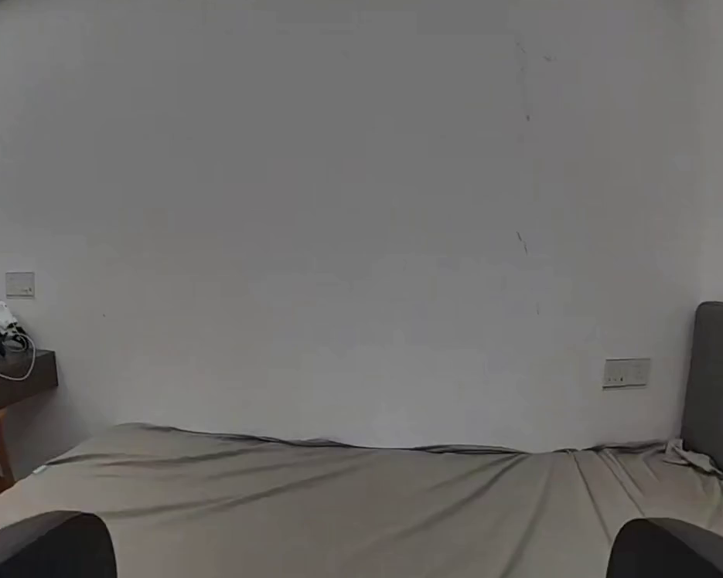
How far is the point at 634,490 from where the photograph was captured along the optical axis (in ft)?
3.121

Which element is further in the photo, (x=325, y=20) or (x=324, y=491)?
(x=325, y=20)

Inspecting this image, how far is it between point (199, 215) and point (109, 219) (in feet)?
1.160

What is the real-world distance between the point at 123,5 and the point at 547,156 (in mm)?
1614

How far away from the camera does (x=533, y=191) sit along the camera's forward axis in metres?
1.238

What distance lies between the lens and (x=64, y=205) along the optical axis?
1.347m

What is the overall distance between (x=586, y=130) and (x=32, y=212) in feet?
6.456

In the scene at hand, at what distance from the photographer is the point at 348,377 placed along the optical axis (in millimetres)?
1309

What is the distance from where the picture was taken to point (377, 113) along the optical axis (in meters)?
1.258

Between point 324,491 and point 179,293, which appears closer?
point 324,491

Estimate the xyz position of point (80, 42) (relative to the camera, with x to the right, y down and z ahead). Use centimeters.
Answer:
(-108.4, -96.7, 131.0)

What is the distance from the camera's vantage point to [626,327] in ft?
4.057

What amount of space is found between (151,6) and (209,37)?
1.057 ft

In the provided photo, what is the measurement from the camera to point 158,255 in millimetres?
1331

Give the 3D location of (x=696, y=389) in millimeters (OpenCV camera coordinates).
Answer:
(1096, 318, 1141)

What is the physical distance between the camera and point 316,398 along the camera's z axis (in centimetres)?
131.9

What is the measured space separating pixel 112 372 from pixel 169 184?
2.238 ft

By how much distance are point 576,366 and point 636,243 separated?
439mm

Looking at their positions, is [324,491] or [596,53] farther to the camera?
[596,53]

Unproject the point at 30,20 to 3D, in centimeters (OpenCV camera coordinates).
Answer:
(-143.2, -118.6, 131.9)

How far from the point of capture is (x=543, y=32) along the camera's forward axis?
120.3cm
